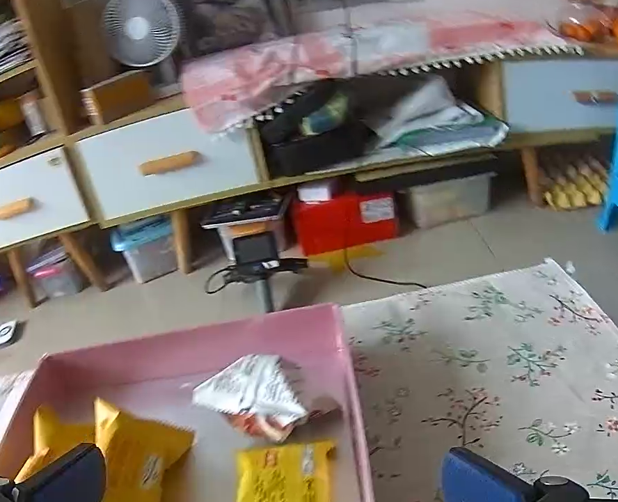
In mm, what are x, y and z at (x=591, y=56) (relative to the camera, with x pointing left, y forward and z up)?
(-634, 988, 461)

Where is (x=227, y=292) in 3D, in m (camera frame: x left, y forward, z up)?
(0.178, 1.121, -0.089)

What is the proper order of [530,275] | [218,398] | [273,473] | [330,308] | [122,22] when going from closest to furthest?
[273,473]
[218,398]
[330,308]
[530,275]
[122,22]

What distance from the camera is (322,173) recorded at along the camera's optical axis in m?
1.094

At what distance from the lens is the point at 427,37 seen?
1016 millimetres

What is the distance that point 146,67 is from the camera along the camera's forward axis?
1.073 metres

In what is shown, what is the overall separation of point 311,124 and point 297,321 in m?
0.703

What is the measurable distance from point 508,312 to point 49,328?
3.566 ft

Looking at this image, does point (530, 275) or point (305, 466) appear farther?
point (530, 275)

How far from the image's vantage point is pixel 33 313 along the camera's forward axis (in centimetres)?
120.9

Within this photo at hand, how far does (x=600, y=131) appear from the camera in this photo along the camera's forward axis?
3.501ft

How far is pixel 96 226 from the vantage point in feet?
3.921

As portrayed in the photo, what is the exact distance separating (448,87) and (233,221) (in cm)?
60.4

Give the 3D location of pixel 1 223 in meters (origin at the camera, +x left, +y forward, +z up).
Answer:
(0.718, 1.068, 0.086)

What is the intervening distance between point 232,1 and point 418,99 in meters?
0.496

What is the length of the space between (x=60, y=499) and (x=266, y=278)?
0.896m

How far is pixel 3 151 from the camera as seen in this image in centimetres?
105.9

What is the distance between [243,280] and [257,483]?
807mm

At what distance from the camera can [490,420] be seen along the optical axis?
31.3cm

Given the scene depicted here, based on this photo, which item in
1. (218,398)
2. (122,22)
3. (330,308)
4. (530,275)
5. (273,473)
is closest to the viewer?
(273,473)

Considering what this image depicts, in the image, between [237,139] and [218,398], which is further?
[237,139]

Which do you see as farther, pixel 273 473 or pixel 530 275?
pixel 530 275

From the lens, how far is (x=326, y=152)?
1066mm
